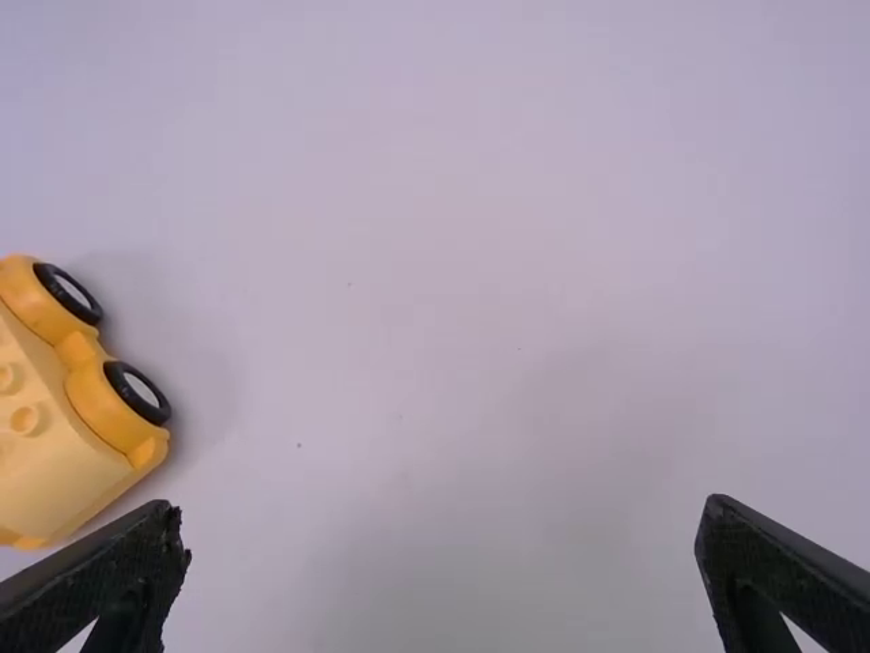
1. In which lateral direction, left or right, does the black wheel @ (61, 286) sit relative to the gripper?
Pretty sure it's left.
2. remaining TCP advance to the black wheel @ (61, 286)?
Approximately 9.9 centimeters.
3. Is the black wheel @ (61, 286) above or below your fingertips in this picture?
The black wheel @ (61, 286) appears above the fingertips in the picture.
